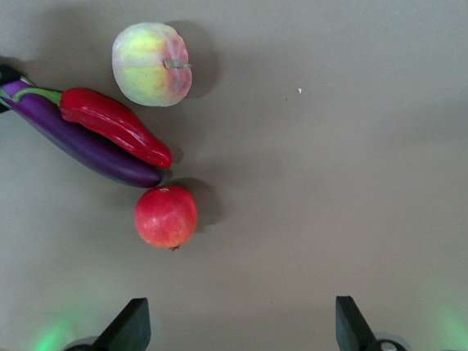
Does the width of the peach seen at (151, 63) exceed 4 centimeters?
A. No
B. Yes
B
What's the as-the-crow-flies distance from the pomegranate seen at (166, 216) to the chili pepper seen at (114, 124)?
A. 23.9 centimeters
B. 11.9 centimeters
B
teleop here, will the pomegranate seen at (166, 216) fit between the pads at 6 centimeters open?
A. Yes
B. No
B
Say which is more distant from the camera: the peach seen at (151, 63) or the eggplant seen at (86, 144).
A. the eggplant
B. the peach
A
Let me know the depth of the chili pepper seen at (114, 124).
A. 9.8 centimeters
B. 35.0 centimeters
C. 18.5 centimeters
B
